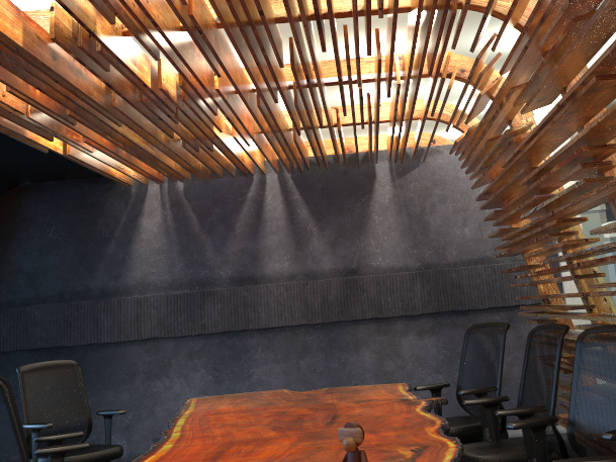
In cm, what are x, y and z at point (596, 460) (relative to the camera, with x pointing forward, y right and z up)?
(343, 106, -83)

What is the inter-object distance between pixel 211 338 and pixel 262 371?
2.11ft

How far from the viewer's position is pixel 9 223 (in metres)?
10.2

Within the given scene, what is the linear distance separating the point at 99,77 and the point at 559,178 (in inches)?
111

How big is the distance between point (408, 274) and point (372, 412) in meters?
4.35

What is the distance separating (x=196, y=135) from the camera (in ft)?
24.4

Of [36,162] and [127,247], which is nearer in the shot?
[36,162]

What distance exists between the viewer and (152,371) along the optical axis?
392 inches

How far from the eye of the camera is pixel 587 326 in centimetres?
593

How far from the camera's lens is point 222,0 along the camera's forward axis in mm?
4441

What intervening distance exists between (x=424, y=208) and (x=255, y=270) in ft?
6.42

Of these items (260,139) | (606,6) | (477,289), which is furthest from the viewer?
(477,289)

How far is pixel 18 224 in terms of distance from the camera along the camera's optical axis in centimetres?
1018

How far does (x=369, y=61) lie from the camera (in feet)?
22.0

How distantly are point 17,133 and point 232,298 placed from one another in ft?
11.9

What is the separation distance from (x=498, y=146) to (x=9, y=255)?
19.6ft

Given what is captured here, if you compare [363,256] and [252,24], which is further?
[363,256]

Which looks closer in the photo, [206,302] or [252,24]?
[252,24]

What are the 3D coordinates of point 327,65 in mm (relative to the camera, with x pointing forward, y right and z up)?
(6714, 141, 1255)

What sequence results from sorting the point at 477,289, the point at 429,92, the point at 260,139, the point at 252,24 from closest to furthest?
1. the point at 252,24
2. the point at 429,92
3. the point at 260,139
4. the point at 477,289

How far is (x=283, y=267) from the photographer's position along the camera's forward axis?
32.6ft

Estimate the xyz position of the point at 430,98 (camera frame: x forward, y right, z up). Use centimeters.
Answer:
(674, 94, 100)

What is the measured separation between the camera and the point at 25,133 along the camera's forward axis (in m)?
7.06
